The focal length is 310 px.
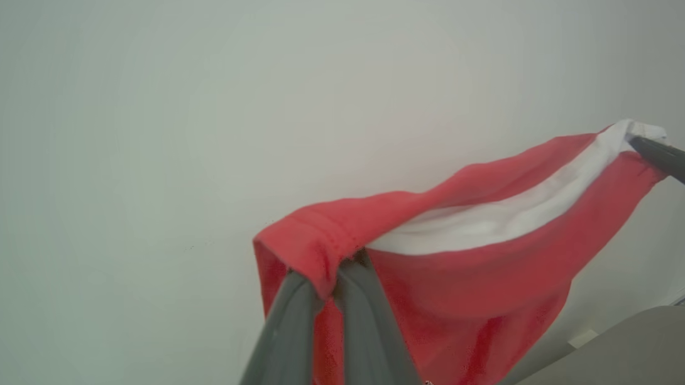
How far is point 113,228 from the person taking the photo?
284 mm

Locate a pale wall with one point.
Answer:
[110,131]

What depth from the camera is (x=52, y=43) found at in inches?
9.29

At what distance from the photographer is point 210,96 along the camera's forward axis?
0.290 metres

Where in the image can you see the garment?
[463, 287]

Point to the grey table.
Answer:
[614,363]

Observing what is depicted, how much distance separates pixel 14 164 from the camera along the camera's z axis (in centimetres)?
24.2

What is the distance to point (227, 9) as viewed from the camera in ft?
0.925

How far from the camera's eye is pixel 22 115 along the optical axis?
0.783 ft
